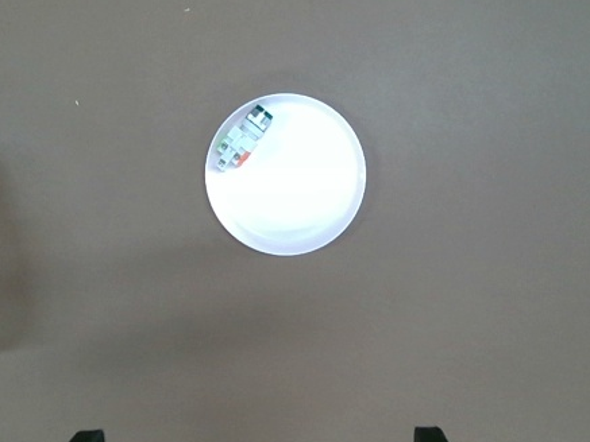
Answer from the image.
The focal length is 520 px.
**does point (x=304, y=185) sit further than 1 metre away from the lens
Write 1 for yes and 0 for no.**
0

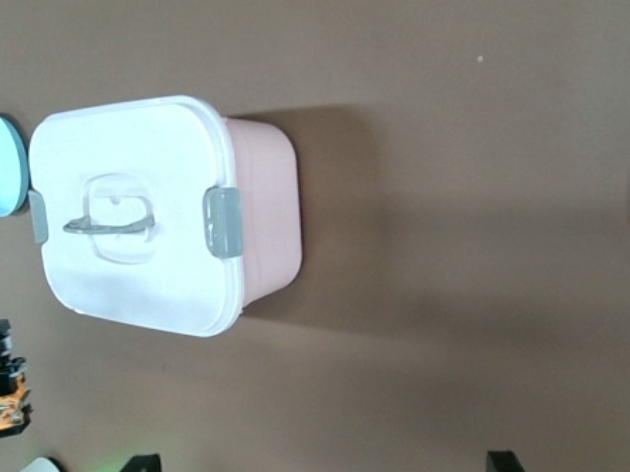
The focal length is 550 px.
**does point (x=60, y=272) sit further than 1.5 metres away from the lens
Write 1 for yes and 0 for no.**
0

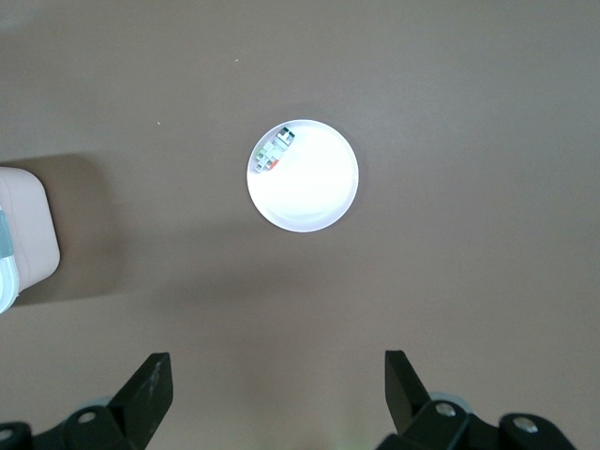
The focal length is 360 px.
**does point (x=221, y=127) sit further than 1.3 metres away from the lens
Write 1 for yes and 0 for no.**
0

